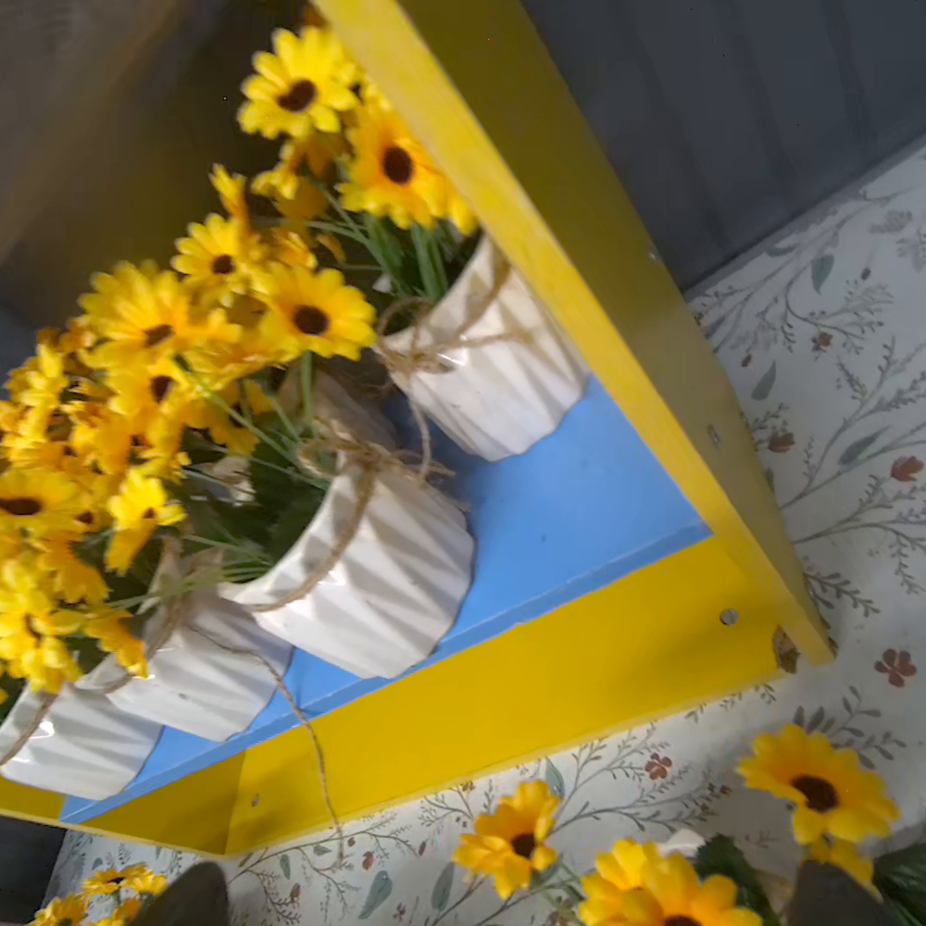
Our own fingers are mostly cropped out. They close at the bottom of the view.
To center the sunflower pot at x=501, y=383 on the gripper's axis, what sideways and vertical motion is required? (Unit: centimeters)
Left by 1.1 cm, up by 2.2 cm.
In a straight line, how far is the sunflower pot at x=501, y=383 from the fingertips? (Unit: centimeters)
Around 22.2 cm.
